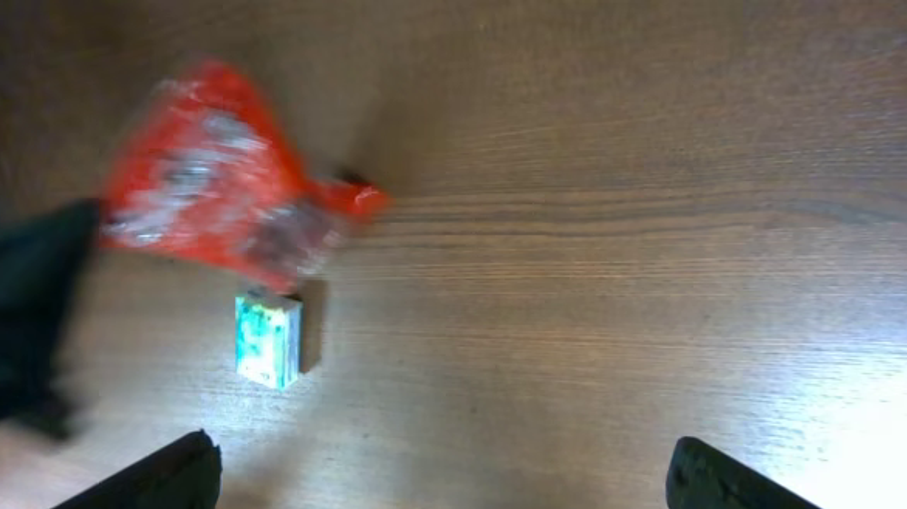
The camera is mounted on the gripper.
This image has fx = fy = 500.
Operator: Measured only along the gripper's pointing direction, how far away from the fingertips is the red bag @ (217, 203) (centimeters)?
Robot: ~19.1 centimeters
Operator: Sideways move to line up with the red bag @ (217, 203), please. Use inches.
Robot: 4.8 inches left
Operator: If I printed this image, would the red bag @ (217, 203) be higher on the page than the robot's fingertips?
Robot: yes
